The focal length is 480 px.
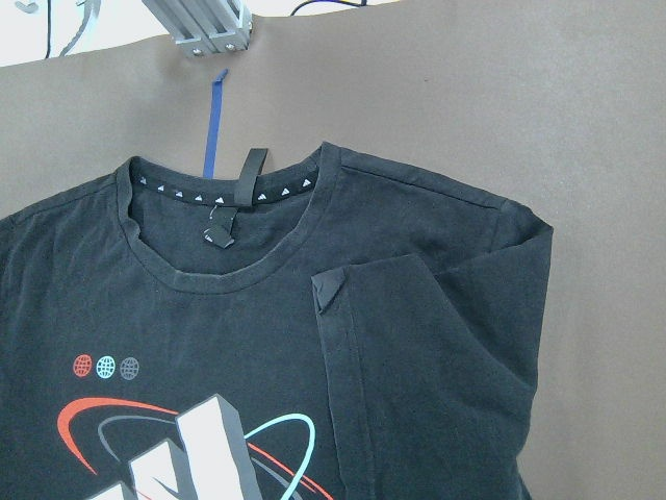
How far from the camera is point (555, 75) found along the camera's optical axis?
0.359 meters

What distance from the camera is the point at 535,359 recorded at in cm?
30.3

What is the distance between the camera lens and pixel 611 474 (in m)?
0.284

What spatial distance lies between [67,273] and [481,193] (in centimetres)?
35.7

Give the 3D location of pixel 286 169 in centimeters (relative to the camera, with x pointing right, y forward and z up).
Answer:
(-3.9, 39.2, 6.5)

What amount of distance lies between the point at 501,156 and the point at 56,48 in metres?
0.626

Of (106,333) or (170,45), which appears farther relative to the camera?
(170,45)

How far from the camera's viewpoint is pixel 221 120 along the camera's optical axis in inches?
16.85

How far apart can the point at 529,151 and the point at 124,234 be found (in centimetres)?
33.6

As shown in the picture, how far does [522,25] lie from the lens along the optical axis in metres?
0.377

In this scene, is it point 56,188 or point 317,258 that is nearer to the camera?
point 317,258

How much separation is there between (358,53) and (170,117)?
0.181m

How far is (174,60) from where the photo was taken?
0.456 metres

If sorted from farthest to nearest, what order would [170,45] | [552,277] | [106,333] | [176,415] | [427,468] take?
[170,45] > [106,333] > [176,415] > [552,277] > [427,468]

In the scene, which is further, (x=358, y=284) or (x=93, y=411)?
(x=93, y=411)

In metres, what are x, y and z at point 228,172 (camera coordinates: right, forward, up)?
(-0.091, 0.413, 0.065)

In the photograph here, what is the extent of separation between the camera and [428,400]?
303 millimetres

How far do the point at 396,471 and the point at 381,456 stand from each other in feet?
0.043

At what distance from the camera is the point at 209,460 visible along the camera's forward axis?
350 millimetres

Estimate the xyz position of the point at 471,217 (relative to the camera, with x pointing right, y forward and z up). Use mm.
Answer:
(98, 342, 22)

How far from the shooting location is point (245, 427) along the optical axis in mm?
350

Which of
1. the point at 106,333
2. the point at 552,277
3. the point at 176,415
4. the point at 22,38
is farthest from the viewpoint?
the point at 22,38

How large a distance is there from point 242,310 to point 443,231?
6.44 inches
